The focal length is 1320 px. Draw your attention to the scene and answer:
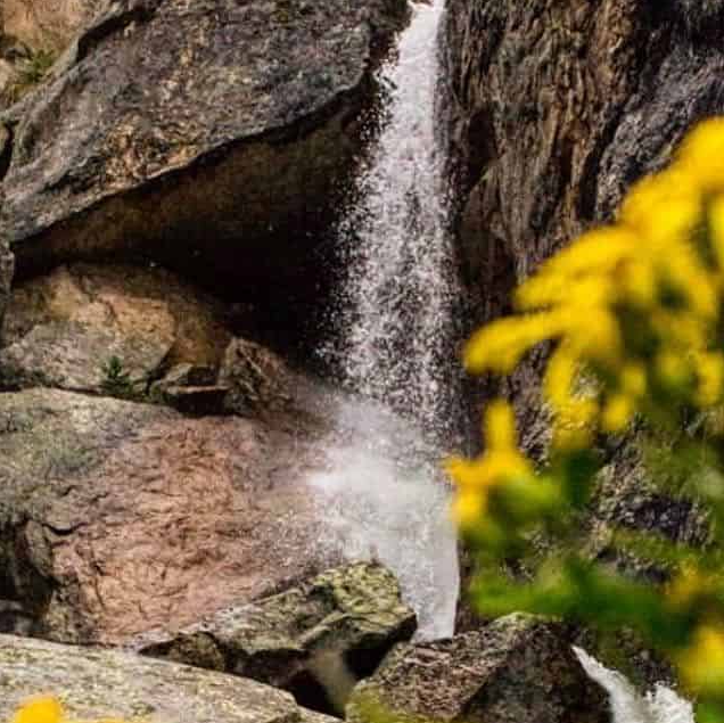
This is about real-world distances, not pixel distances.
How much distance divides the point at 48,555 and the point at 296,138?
866cm

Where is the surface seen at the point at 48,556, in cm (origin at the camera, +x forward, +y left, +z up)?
(1829, 433, -269)

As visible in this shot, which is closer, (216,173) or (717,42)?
(717,42)

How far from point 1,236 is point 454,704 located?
14.7m

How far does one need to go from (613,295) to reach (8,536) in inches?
741

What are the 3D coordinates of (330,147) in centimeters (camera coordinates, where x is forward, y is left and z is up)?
(2321, 54, 375)

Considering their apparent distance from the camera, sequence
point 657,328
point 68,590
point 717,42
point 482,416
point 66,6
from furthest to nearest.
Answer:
point 66,6
point 482,416
point 68,590
point 717,42
point 657,328

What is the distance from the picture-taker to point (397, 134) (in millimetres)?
23383

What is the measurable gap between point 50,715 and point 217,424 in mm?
20608

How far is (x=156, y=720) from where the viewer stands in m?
8.91

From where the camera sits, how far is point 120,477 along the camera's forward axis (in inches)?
771

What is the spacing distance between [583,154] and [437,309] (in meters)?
6.56

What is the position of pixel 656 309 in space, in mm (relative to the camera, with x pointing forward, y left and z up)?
(763, -171, 30)

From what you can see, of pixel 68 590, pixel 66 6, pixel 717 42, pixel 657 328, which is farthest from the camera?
pixel 66 6

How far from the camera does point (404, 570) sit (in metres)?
19.0

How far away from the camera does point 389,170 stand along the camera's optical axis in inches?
918

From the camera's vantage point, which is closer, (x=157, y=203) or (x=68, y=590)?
(x=68, y=590)

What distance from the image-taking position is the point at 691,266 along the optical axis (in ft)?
2.49

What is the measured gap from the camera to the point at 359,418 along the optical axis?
74.2ft

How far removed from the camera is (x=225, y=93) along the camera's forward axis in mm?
23521

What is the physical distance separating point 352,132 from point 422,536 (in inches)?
296

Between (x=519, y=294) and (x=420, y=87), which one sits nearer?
(x=519, y=294)

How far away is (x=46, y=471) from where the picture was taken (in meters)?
19.4
